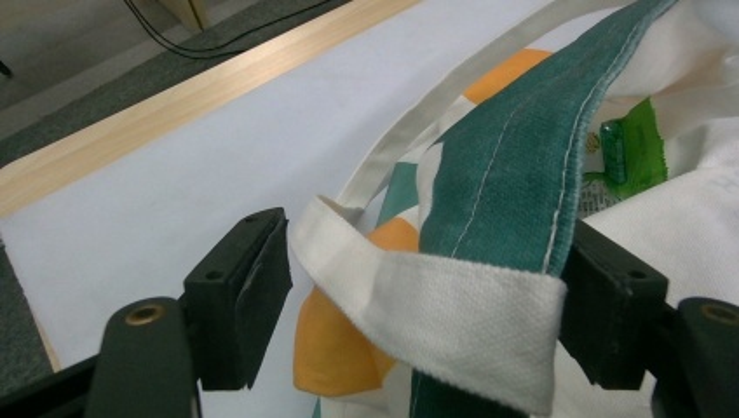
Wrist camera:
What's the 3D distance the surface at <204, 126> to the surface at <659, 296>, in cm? 32.9 cm
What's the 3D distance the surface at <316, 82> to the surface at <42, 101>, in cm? 131.8 cm
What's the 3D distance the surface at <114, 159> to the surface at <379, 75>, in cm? 24.3 cm
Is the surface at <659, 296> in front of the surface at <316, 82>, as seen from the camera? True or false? True
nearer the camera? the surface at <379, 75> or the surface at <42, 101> The surface at <379, 75>
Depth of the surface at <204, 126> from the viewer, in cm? 31.9 cm
